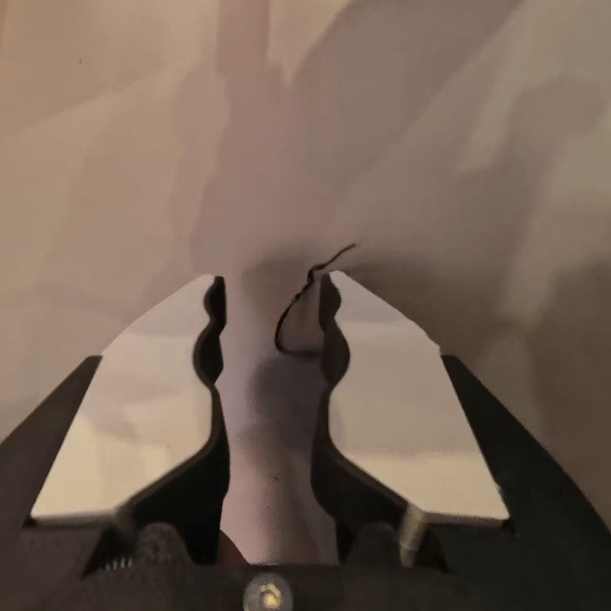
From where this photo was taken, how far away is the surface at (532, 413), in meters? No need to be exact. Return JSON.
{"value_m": 0.13}
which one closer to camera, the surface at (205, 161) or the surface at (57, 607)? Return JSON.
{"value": "surface at (57, 607)"}
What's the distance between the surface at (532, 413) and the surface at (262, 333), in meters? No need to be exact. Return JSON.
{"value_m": 0.09}
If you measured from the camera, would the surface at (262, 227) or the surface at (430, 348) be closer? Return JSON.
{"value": "surface at (430, 348)"}
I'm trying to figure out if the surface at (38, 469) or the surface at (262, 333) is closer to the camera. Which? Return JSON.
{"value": "surface at (38, 469)"}
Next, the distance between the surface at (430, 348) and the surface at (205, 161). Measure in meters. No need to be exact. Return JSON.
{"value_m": 0.11}
